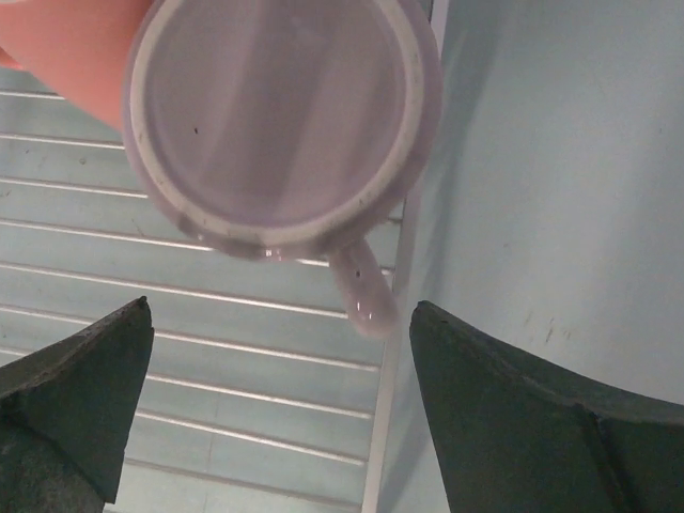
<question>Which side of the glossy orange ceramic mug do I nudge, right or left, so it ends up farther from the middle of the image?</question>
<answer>right</answer>
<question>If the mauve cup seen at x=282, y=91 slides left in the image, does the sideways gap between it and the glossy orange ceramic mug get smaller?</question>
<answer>yes</answer>
